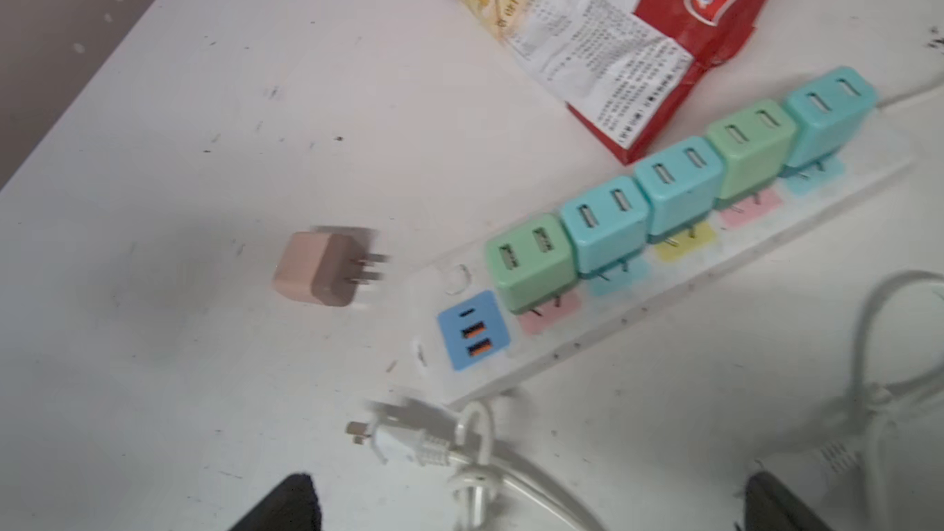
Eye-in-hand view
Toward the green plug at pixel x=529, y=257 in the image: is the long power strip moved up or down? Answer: up
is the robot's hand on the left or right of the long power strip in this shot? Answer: right
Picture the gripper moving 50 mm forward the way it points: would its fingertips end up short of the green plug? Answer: yep
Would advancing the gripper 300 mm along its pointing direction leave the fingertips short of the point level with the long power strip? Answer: nope
